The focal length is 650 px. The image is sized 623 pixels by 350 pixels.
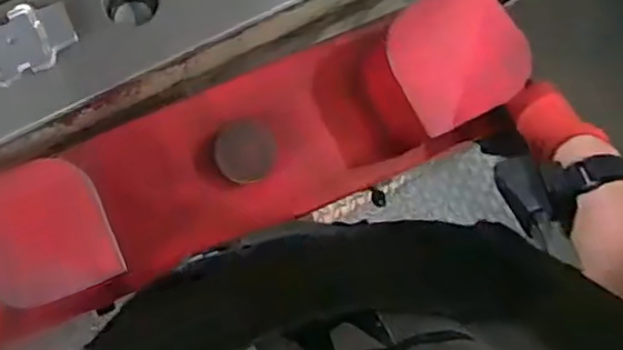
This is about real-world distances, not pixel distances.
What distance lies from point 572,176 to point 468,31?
152mm

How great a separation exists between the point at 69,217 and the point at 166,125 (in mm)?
143

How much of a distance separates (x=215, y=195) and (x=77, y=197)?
0.162m

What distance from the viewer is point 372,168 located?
68.1 centimetres

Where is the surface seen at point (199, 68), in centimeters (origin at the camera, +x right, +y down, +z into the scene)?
(-11.0, -10.3, 61.4)

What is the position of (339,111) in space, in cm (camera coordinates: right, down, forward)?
(2.5, -6.6, 67.8)

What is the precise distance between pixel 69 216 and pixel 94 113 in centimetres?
10.1

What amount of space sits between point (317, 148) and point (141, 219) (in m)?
0.191

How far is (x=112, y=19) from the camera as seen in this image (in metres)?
0.581

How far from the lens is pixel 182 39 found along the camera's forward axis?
61.2 cm

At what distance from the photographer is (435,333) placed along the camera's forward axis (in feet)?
0.961

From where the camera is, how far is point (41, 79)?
0.562 meters

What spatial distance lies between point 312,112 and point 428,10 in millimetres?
151

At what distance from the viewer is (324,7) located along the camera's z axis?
2.146ft

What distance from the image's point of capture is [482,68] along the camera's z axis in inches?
24.57

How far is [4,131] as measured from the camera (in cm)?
54.7

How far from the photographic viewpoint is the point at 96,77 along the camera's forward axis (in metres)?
0.594

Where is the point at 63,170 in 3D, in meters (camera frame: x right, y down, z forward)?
(-0.217, -0.003, 0.544)

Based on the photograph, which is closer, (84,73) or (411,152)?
(84,73)
